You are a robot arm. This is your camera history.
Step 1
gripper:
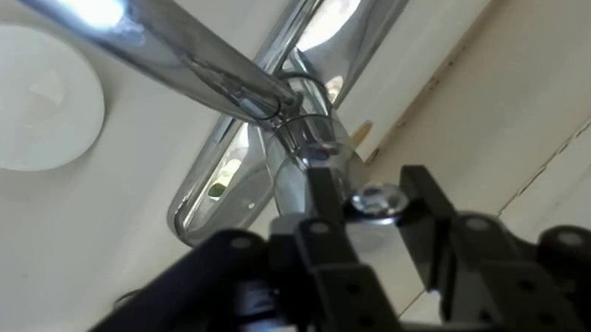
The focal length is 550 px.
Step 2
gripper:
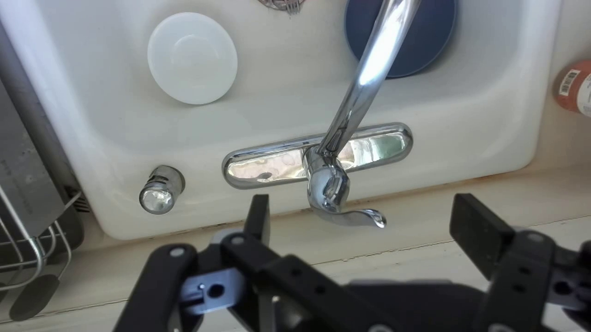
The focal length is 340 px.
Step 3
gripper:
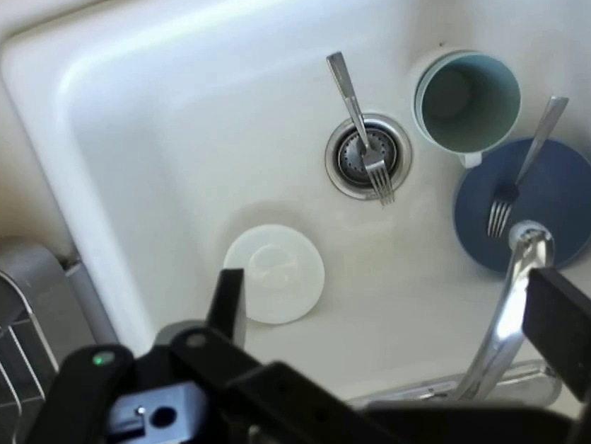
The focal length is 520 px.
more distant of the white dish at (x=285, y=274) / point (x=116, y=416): white dish at (x=285, y=274)
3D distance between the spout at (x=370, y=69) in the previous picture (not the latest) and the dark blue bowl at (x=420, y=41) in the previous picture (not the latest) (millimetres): 293
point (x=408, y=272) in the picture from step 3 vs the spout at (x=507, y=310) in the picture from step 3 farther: point (x=408, y=272) in the picture from step 3
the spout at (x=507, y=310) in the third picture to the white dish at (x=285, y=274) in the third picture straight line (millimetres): 356
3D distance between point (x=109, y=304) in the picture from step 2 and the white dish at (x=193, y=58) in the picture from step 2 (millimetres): 367
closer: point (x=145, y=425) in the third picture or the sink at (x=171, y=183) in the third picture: point (x=145, y=425) in the third picture
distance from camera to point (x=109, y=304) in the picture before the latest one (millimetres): 413
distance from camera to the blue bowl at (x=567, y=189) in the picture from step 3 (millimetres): 621
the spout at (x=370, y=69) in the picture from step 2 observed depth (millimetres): 295
